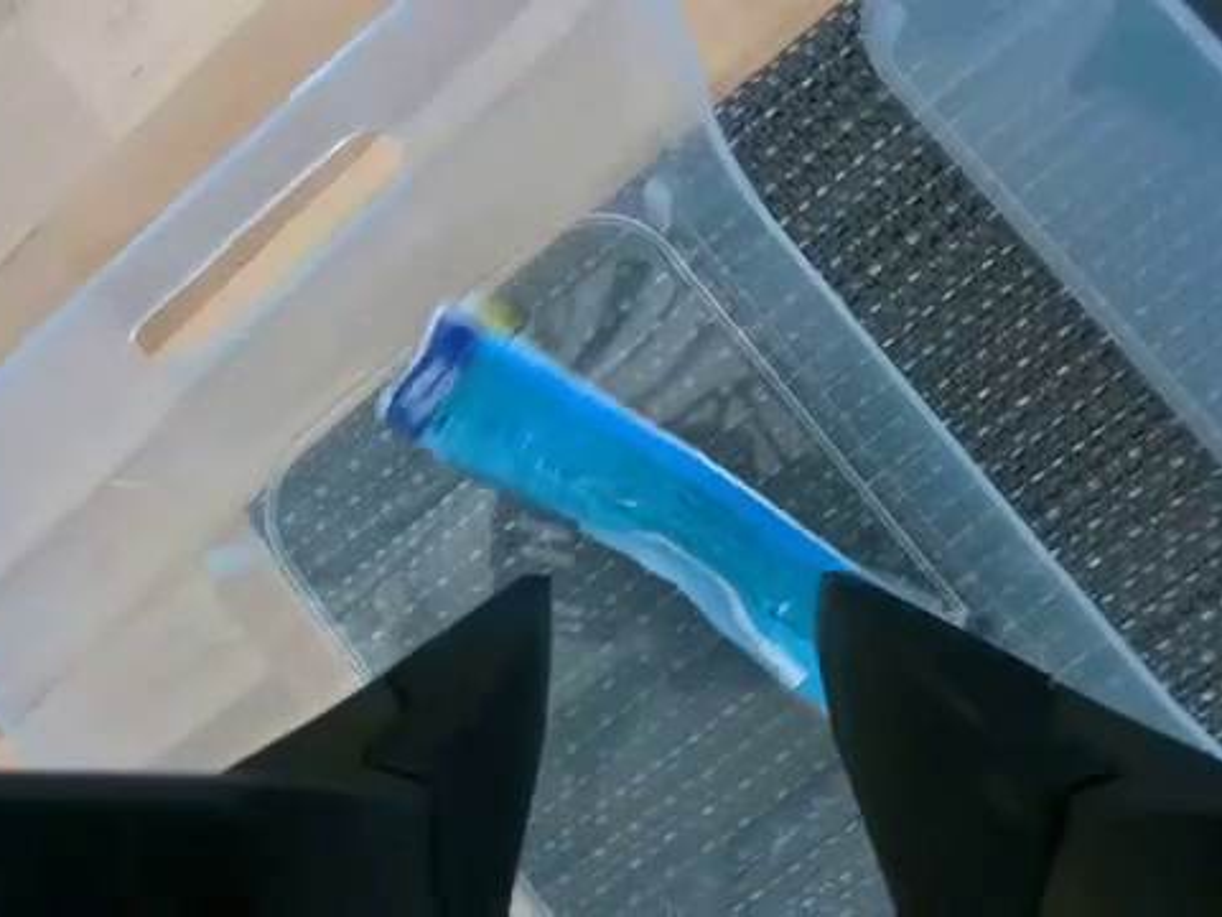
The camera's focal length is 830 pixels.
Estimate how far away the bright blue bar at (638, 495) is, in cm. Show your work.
Actual size ≈ 2.8 cm
Edge pixels: (606, 545), (676, 439)
Size in the image = sqrt((676 - 606)^2 + (545 - 439)^2) = 127 px
Distance = focal length * actual size / size in the image = 830 * 2.8 / 127 = 18.3 cm
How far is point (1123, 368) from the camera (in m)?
0.18
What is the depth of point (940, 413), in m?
0.19
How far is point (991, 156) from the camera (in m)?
0.19
